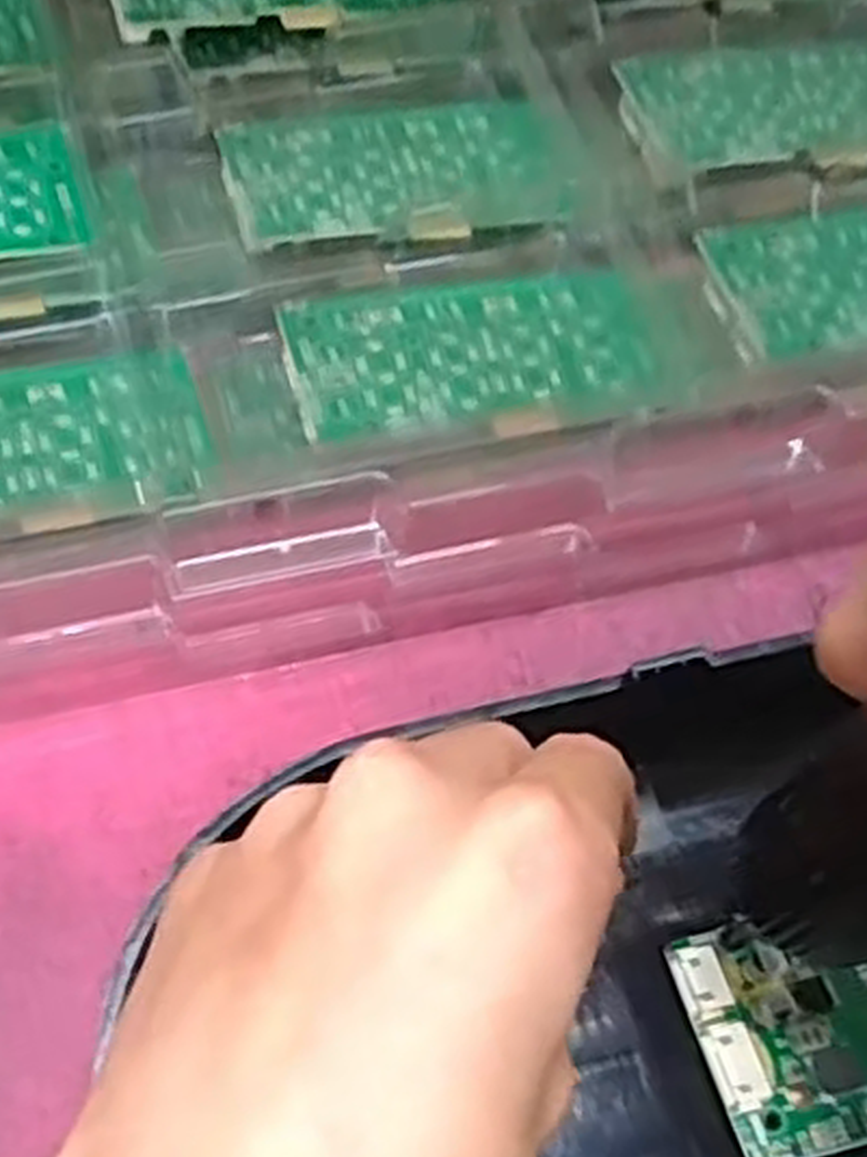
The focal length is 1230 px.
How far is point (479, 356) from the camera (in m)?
0.30
